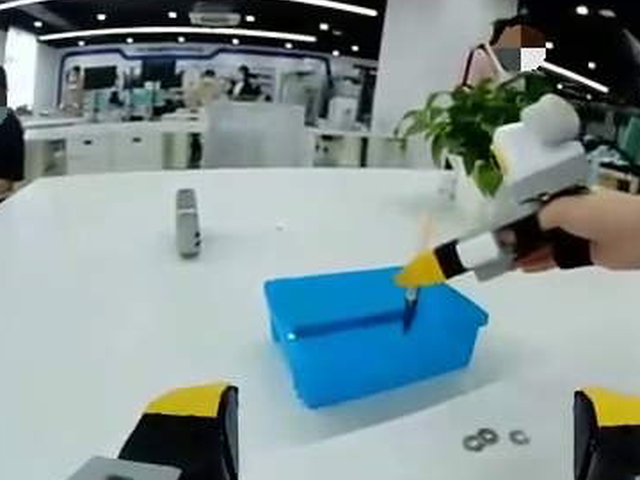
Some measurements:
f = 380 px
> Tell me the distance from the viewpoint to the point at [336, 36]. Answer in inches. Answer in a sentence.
In camera coordinates, the point at [336, 36] has a depth of 180.9 inches.
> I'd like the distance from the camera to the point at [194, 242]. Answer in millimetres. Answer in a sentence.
From the lens, the point at [194, 242] is about 501 millimetres away.
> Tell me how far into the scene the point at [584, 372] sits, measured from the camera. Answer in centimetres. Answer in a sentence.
Relative to the camera, the point at [584, 372] sits at a depth of 27.7 centimetres.
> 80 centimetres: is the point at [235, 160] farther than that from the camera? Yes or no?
yes
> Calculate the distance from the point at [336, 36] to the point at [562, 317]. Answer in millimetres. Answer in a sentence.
The estimated distance from the point at [562, 317] to the point at [336, 36] is 5100 millimetres.
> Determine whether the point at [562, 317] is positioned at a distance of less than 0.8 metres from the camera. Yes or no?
yes
